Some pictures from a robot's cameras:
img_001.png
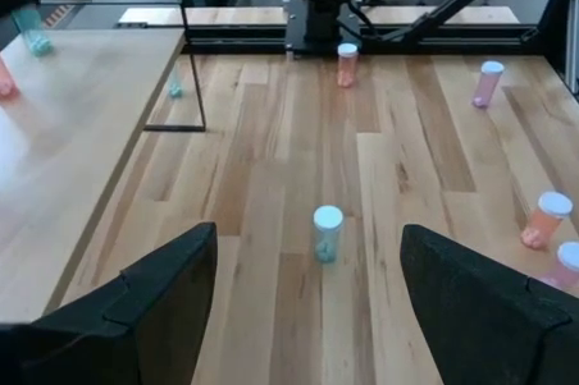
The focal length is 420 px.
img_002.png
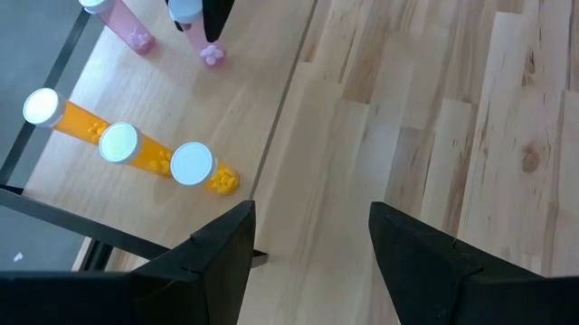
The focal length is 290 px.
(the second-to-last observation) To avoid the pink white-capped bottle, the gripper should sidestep left.
